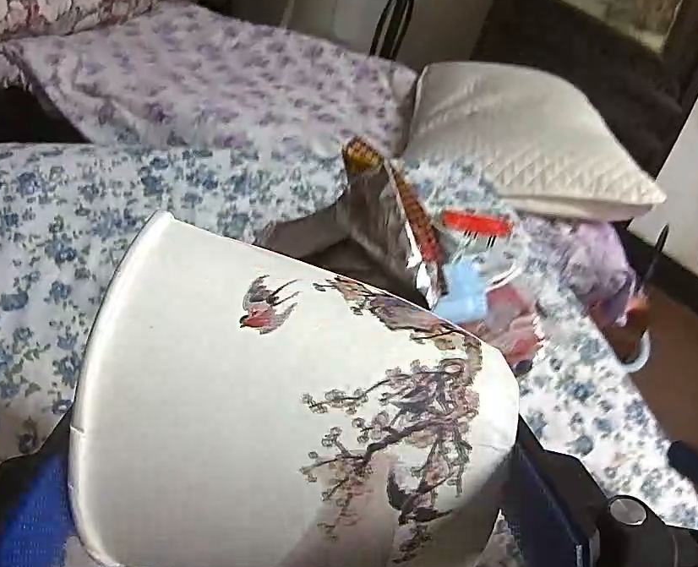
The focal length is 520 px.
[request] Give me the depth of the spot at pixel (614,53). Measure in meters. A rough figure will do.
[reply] That's 1.13 m.
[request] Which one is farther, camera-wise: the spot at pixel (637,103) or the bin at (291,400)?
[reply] It would be the spot at pixel (637,103).
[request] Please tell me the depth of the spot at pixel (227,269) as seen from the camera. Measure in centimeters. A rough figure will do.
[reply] Close to 10 cm.
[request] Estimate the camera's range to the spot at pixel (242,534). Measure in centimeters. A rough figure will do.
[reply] About 9 cm from the camera.
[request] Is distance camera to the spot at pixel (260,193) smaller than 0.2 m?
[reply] No
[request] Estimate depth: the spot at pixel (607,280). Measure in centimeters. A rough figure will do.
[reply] Its depth is about 62 cm.
